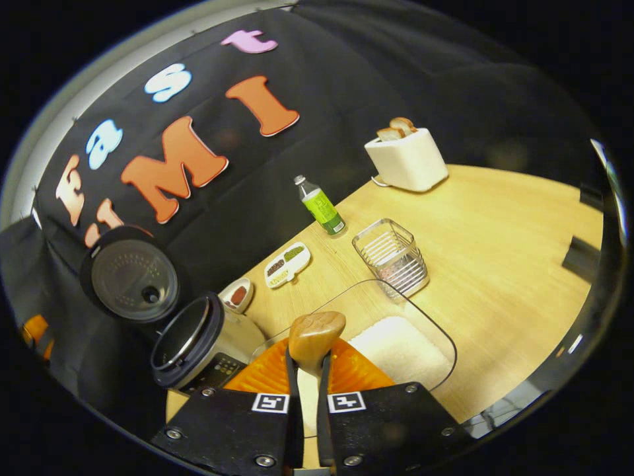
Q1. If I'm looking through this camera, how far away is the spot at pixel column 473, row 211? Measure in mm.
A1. ~330 mm

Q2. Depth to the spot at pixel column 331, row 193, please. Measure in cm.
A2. ~78 cm

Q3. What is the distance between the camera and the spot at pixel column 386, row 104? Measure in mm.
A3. ~669 mm

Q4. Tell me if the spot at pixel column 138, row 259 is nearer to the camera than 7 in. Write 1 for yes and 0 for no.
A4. 0

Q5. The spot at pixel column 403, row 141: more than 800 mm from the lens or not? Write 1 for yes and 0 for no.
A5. 0

